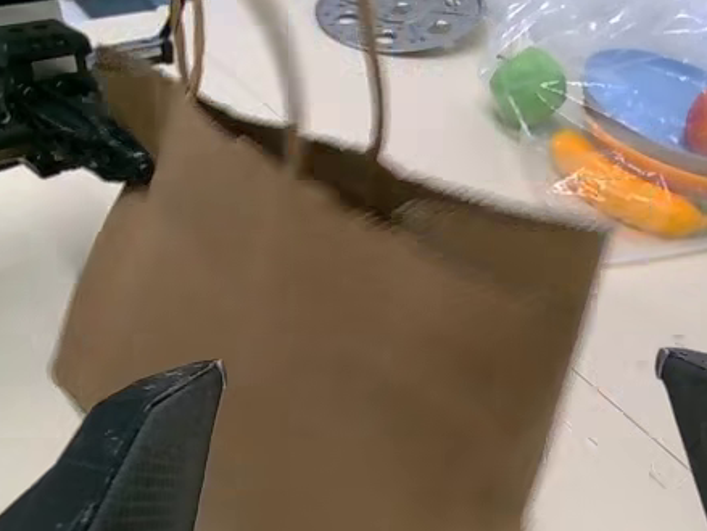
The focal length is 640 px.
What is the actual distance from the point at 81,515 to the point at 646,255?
1.635 ft

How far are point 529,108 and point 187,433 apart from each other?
543mm

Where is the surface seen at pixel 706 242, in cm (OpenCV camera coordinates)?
(28.5, -1.9, 50.2)

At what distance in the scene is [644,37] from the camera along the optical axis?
0.659 meters

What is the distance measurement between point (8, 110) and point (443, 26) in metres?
0.555

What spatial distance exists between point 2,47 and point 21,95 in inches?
0.86

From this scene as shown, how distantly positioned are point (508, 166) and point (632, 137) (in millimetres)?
107

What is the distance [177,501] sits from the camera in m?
0.081

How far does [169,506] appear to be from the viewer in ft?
0.256

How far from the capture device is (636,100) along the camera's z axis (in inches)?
21.13

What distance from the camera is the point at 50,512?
0.061m

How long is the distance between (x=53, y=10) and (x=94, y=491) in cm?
30.2

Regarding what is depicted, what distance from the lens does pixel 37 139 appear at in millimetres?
280

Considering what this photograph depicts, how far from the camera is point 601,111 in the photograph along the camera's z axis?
1.748ft

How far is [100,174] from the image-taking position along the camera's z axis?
0.269 m

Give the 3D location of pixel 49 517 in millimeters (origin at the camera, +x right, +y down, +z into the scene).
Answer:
(-29, 24, 60)

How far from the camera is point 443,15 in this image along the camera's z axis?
2.469ft

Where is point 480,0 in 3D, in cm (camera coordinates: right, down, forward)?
(15.3, -31.6, 77.5)
